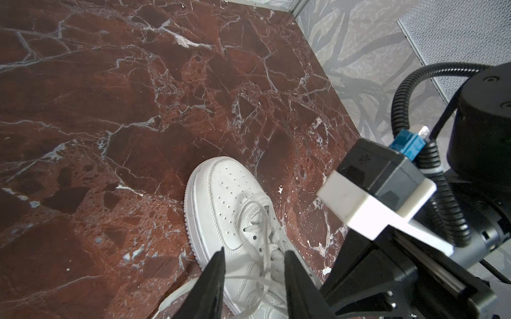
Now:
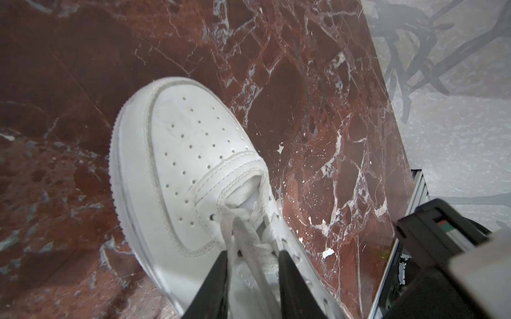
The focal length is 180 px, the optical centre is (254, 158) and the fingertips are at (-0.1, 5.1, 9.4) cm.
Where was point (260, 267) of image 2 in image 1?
[272, 257]
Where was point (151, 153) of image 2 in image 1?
[211, 198]
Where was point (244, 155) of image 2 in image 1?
[258, 195]
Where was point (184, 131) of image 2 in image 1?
[227, 185]
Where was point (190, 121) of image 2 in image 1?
[230, 179]
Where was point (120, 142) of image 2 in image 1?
[194, 193]
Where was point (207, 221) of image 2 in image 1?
[242, 232]
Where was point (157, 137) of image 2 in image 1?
[214, 189]
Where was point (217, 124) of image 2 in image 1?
[243, 180]
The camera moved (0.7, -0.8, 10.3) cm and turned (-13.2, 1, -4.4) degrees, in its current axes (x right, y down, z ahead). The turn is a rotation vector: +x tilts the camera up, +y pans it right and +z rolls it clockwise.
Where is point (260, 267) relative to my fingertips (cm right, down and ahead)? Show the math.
Same point in image 1: (272, 257)
Lens distortion: small, but non-square pixels can throw off triangulation
Depth ≈ 9.2 cm
Right of the camera ≈ 0.3 cm
Down from the camera ≈ 5.3 cm
Offset = (right, down, depth) − fingertips = (0.3, 5.3, 9.2) − (-0.1, 5.1, 9.4) = (0.4, 0.2, -0.2) cm
Would closing now pinch that exact spot? yes
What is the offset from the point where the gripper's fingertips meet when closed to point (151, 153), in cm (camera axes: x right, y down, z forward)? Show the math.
Same point in image 1: (211, 198)
Lens distortion: small
With the camera's turn undone = (211, 198) rotated by (13.2, -1, 4.4) degrees = (207, 153)
Shift in x = 207 − 151 = 56 px
Pixels from centre = 207 − 254 = -47 px
Depth = (focal length × move right − pixels from centre × move ahead) / shift = (180 × 0.7 − (-47) × 10.3) / 56 = (126 − (-484.1)) / 56 = 610.1 / 56 = 10.9 cm
Right of the camera = (x − centre x) × depth / focal length = (151 − 254) × 10.9 / 180 = -6.2 cm
Down from the camera = (y − centre y) × depth / focal length = (153 − 158) × 10.9 / 180 = -0.3 cm
Offset = (right, down, depth) − fingertips = (-6.2, -0.3, 10.9) − (-0.1, 5.1, 9.4) = (-6.1, -5.4, 1.5) cm
Would closing now pinch that exact spot? no
